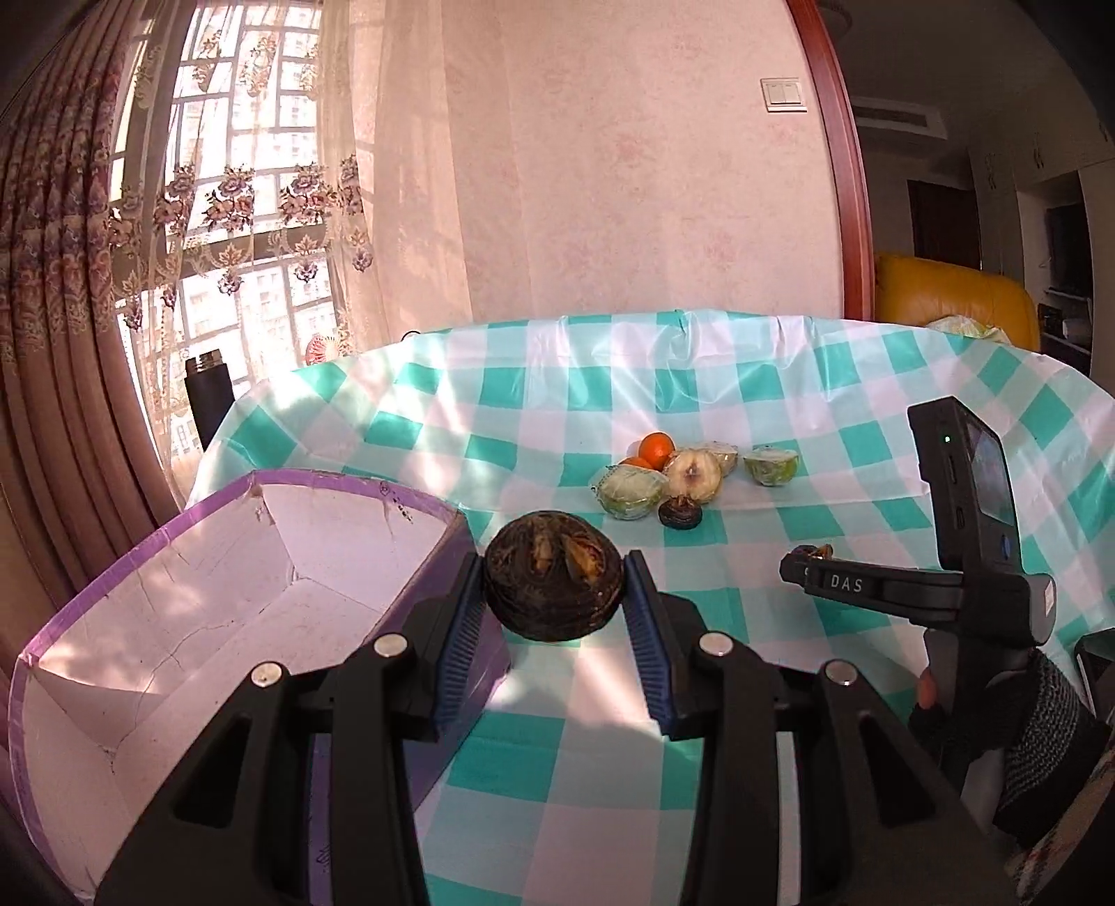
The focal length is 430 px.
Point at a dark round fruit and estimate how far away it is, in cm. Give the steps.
Pixel: (552, 583)
Endpoints: (485, 576), (624, 576)
Size in the image = 624 - 485 = 139 px
Actual size ≈ 3.6 cm
Depth = focal length · actual size / size in the image = 430 · 3.6 / 139 = 11.1 cm
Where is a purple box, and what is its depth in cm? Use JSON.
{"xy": [230, 627], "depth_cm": 27.6}
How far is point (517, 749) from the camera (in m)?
0.199
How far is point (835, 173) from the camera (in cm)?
57.3
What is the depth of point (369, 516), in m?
0.276
